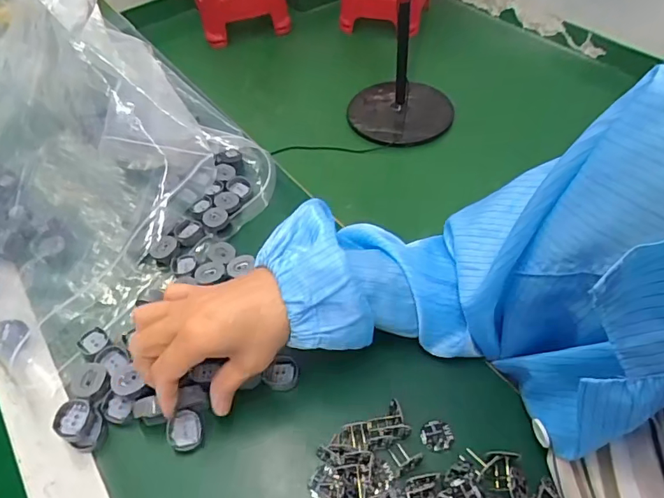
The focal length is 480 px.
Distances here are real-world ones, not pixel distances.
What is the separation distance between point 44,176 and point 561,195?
0.556 m

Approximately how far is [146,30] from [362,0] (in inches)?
42.27

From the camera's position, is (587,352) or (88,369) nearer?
(587,352)

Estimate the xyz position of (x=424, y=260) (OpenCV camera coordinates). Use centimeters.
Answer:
(7.4, 0.9, 39.1)

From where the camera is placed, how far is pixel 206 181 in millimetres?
553

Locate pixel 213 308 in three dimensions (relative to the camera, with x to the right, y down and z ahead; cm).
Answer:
(-8.0, 4.1, 32.9)

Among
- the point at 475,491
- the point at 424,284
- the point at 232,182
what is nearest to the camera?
the point at 475,491

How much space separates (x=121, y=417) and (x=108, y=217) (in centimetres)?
25.1

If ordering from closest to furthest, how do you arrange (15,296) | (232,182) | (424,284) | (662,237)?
(662,237)
(424,284)
(15,296)
(232,182)

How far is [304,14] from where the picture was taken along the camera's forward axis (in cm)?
218.7

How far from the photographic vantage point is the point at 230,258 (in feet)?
1.555

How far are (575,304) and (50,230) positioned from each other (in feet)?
1.602

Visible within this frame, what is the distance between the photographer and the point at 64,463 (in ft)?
1.204

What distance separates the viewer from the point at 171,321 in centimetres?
35.3

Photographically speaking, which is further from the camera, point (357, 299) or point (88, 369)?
point (88, 369)

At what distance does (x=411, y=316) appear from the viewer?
15.23 inches

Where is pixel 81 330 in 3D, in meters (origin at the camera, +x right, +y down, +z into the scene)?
(-0.231, 0.075, 0.447)

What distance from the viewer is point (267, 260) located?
13.99 inches

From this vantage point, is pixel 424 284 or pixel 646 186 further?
pixel 424 284

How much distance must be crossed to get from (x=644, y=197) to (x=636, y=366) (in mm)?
83

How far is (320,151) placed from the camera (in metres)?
1.666

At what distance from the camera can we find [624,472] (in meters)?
0.283

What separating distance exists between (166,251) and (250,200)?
0.108 metres
